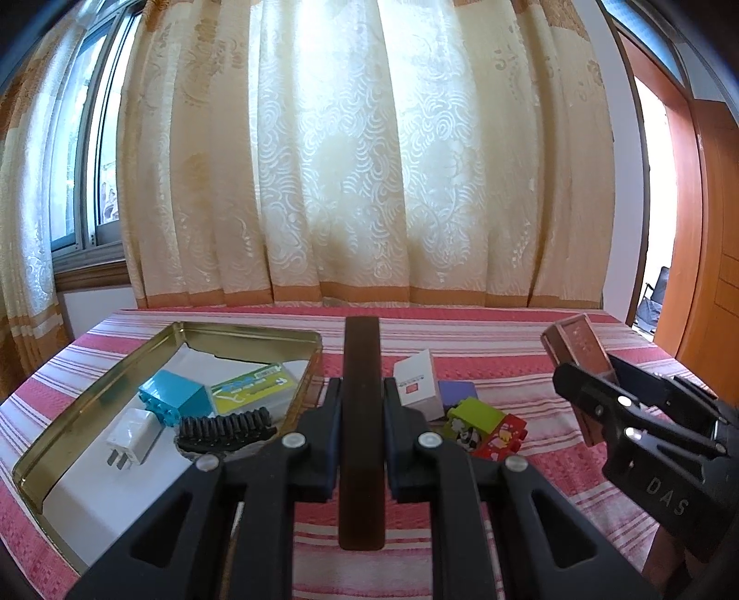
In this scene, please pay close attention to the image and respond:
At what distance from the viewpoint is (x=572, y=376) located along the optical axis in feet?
0.361

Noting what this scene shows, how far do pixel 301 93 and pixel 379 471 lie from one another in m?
0.555

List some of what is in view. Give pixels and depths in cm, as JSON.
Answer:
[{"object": "black comb", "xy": [227, 427], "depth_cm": 16.0}, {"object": "striped tabletop", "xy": [485, 344], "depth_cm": 37.5}, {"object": "dark brown slat", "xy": [361, 416], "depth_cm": 9.8}, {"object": "green-and-white card pack", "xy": [254, 383], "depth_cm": 22.8}, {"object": "white box", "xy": [418, 386], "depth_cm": 23.3}, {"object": "white plug adapter", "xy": [132, 436], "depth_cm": 15.2}]

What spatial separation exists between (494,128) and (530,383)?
0.428 meters

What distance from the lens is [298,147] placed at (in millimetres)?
416

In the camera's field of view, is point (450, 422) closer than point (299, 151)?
Yes

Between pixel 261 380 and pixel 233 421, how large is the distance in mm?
67

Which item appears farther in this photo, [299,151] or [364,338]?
[299,151]

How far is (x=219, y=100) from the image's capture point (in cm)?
32.4

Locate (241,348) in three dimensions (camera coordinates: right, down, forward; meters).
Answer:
(-0.138, 0.038, 0.303)

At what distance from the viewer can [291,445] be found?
76 millimetres

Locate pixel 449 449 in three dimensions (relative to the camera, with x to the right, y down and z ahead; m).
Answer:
(0.026, 0.039, 0.073)

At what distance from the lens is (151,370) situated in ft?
0.819

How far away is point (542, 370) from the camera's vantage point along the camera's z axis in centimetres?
30.4

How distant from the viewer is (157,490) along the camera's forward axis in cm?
13.4

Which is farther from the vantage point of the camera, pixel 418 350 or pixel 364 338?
pixel 418 350

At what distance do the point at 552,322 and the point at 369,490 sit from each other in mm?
510

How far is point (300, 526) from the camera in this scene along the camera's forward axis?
14.0 cm
